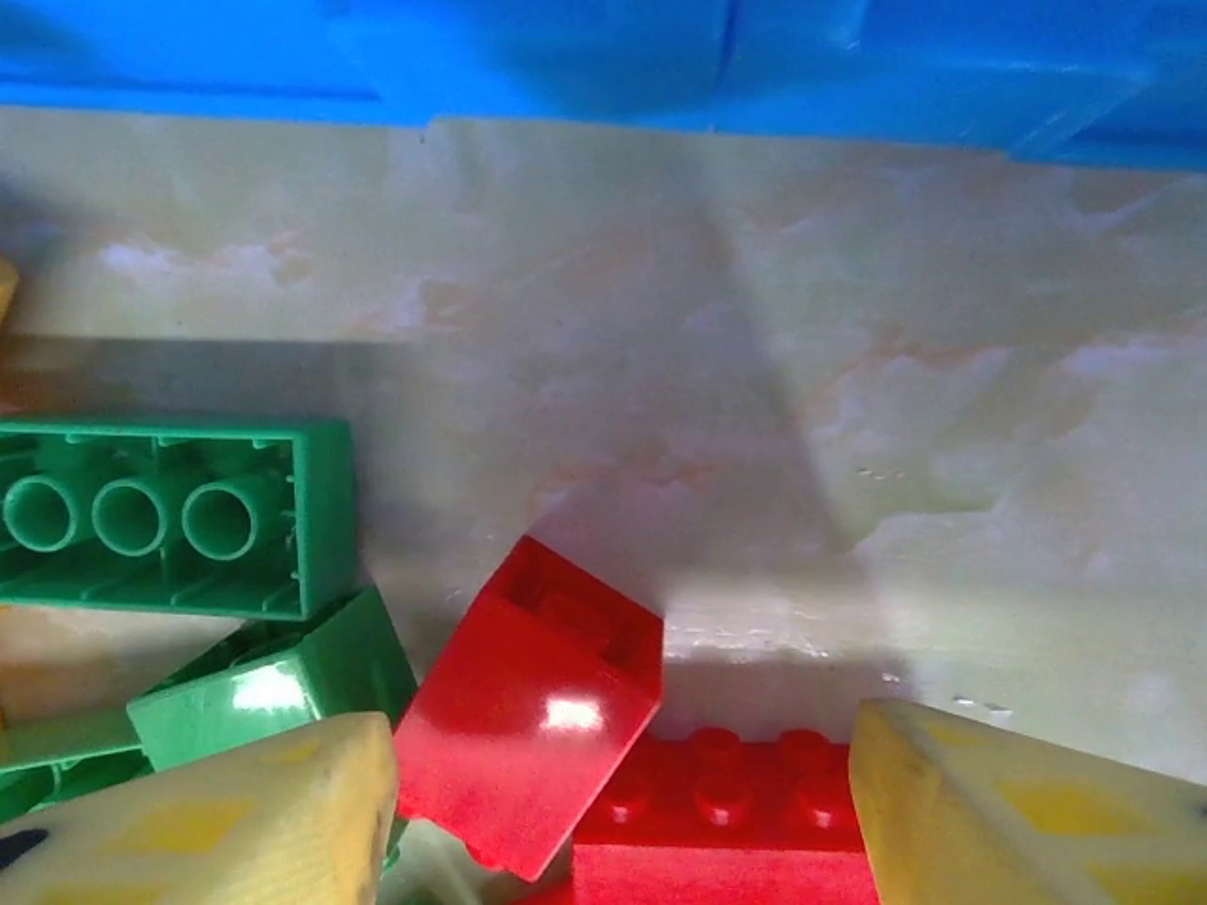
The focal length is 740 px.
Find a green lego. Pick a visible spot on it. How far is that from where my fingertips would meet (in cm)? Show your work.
Where the fingertips would meet: pixel (622, 741), depth ≈ 9.3 cm
Green lego: pixel (165, 517), depth ≈ 12.0 cm
Ahead = object depth − fingertip depth = 12.0 − 9.3 = 2.7 cm
Right of the fingertips ≈ -7.5 cm
Down from the fingertips ≈ -2.6 cm
Distance = √(ahead² + right² + down²) = √(2.7² + (-7.5)² + (-2.6)²) = 8.4 cm
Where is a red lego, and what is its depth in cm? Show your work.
Pixel: (538, 696)
Edges: (454, 831), (608, 587)
Span in pixels = √((608 − 454)² + (831 − 587)²) = 289 px
Actual span ≈ 4.7 cm
Distance = focal length × actual span / span in pixels = 740 × 4.7 / 289 = 12.0 cm
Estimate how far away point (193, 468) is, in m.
0.13
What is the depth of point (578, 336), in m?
0.13
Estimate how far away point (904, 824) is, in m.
0.08
